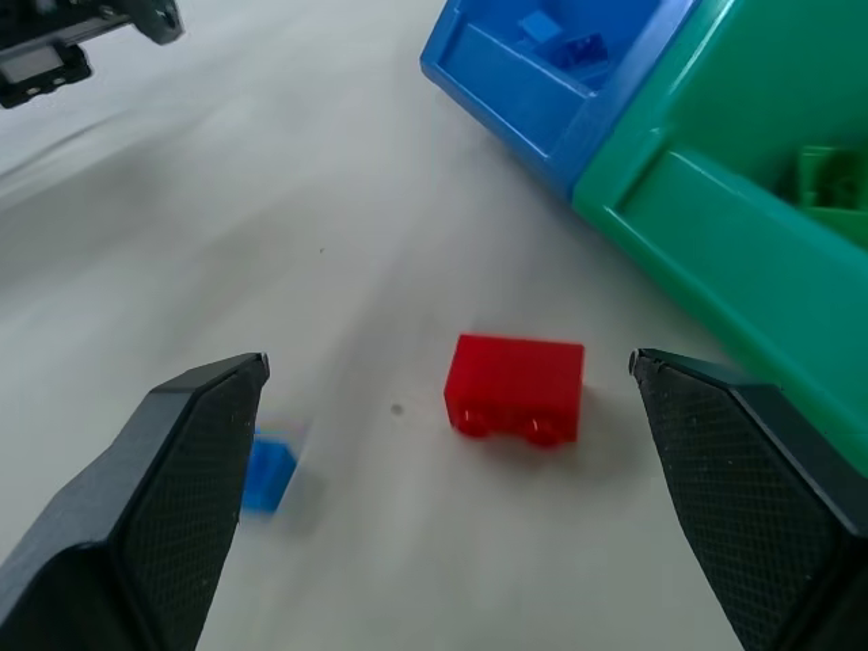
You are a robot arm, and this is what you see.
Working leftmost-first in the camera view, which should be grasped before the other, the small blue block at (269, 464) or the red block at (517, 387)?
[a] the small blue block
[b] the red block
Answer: [a]
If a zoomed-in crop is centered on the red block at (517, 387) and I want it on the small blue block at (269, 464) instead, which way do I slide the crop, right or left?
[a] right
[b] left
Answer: [b]
